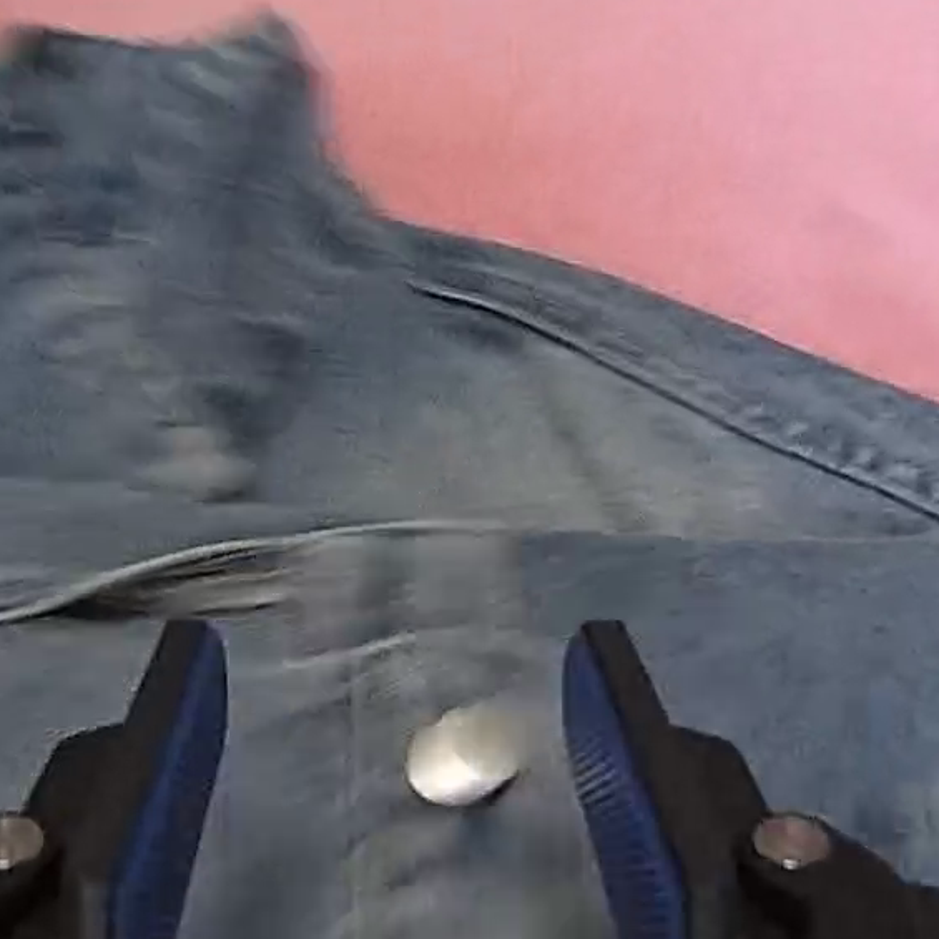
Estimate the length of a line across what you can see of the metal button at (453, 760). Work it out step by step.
Real size ≈ 2.2 cm
Endpoints: (404, 777), (523, 737)
Size in pixels = √((523 − 404)² + (777 − 737)²) = 126 px
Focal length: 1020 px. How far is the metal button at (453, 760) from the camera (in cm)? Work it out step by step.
Depth = focal length × real size ÷ size in pixels = 1020 × 2.2 ÷ 126 = 17.8 cm
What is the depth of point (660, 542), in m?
0.20
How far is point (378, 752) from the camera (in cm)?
17.5
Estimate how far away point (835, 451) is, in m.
0.21
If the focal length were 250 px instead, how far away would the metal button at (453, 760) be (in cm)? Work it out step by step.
Depth = focal length × real size ÷ size in pixels = 250 × 2.2 ÷ 126 = 4.4 cm
